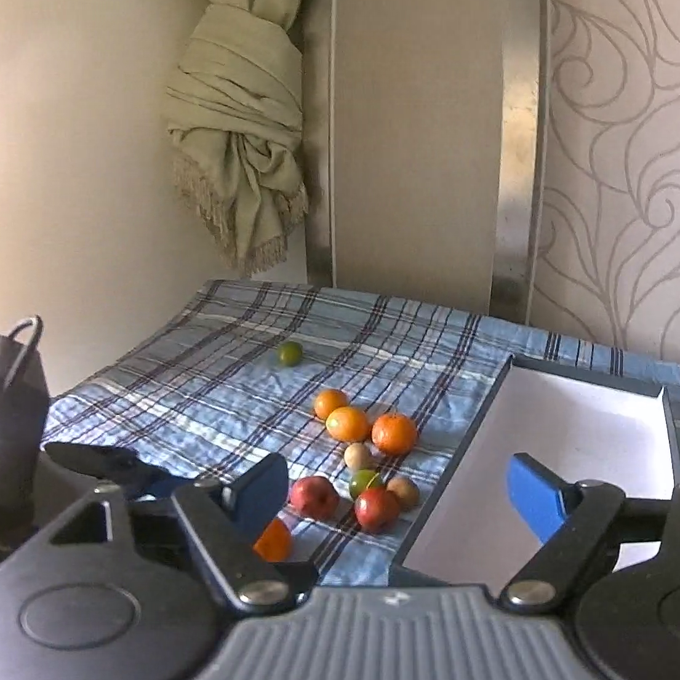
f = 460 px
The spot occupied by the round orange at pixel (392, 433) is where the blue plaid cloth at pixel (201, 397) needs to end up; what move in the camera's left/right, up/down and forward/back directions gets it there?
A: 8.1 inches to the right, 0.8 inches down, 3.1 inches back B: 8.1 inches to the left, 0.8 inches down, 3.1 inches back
A: 8.1 inches to the right, 0.8 inches down, 3.1 inches back
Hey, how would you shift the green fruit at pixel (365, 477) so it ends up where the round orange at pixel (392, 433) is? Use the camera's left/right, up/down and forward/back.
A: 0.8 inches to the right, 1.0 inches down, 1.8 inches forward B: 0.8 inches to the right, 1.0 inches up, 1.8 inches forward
B: 0.8 inches to the right, 1.0 inches up, 1.8 inches forward
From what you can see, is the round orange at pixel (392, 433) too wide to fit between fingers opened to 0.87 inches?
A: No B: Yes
B: Yes
